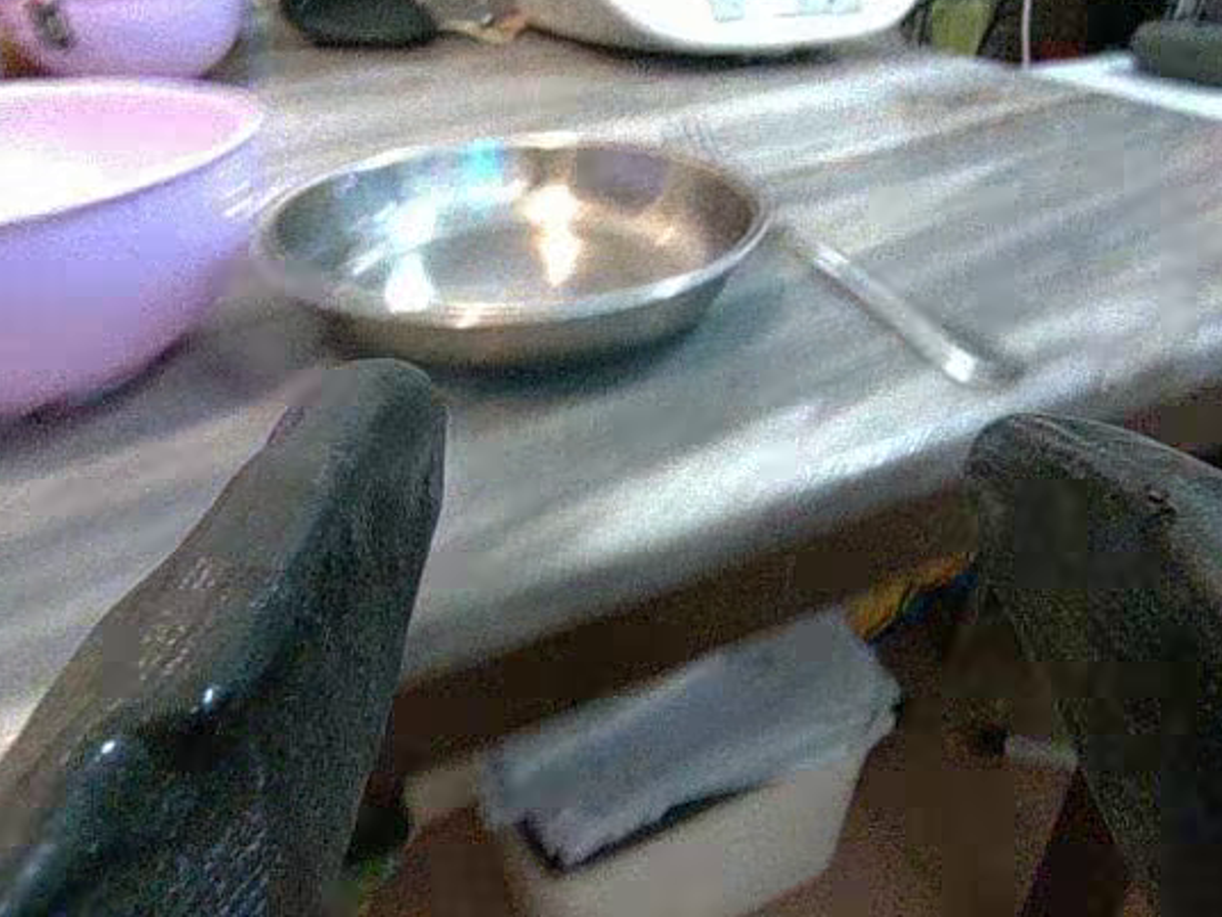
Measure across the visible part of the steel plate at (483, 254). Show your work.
Real size: about 14.7 cm
Edge pixels: (259, 271), (764, 233)
Apparent size = sqrt((764 - 259)^2 + (271 - 233)^2) = 506 px
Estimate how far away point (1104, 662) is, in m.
0.078
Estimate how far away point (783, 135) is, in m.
0.481
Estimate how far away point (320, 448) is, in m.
0.077
